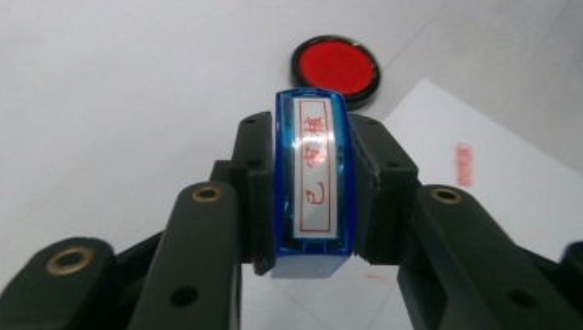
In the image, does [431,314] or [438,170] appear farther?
[438,170]

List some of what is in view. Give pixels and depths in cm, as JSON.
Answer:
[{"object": "stamp", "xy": [313, 183], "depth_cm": 10.0}]

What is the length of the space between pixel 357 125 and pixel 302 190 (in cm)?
2.8

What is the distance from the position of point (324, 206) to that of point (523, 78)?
287 mm

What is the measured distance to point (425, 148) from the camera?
0.251m

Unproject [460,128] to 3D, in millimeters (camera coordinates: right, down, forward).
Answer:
(126, -27, 264)

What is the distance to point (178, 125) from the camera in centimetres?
23.8

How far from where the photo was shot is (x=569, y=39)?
0.335m

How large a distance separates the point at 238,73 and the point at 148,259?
21.3 centimetres

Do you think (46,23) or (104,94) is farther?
(46,23)

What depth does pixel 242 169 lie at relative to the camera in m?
0.086

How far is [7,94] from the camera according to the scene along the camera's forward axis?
235 mm

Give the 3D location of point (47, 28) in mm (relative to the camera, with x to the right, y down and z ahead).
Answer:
(-190, -107, 271)

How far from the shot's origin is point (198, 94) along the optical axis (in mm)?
253

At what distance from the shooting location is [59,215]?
19.6 centimetres

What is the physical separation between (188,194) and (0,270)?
0.170 meters

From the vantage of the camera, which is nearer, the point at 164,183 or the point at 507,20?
the point at 164,183

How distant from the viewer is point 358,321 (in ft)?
0.610
